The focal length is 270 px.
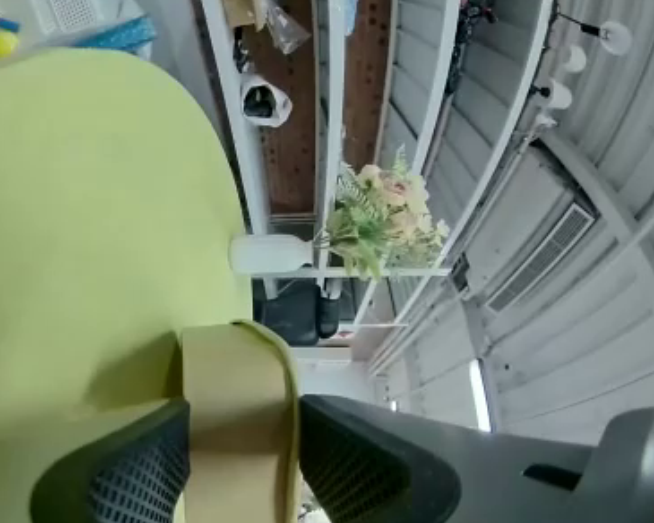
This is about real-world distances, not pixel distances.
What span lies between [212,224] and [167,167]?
0.445 feet

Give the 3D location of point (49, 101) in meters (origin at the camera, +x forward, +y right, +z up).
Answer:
(0.075, -0.126, 0.083)

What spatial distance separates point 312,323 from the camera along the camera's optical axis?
2.156 meters

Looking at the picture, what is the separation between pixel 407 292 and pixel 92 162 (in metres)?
2.887

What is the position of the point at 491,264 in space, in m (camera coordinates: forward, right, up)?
(2.669, 1.636, -0.017)

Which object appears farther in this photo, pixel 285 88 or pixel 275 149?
pixel 275 149

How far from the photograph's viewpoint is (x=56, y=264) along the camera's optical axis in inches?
3.40

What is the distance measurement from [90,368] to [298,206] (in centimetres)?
251.0

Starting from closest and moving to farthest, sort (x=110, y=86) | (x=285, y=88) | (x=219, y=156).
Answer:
1. (x=110, y=86)
2. (x=219, y=156)
3. (x=285, y=88)

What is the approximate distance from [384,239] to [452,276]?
3.381 metres

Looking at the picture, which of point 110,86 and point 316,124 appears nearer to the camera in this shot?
point 110,86

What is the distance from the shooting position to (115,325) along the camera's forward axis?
131 mm

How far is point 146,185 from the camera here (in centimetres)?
17.3

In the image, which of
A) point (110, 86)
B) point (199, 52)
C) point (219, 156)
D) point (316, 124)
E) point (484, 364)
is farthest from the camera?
point (484, 364)

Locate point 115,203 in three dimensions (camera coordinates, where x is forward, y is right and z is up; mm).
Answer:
(135, -131, 40)

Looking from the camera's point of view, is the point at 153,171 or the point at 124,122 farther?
the point at 153,171

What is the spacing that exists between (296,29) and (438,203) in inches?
64.35

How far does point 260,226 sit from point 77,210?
1.761 m

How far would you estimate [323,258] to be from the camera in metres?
2.081

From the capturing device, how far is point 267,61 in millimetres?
1516

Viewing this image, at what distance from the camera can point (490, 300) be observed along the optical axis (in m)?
2.688

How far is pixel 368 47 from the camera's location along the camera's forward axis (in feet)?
5.038

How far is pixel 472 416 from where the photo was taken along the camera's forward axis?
10.440ft
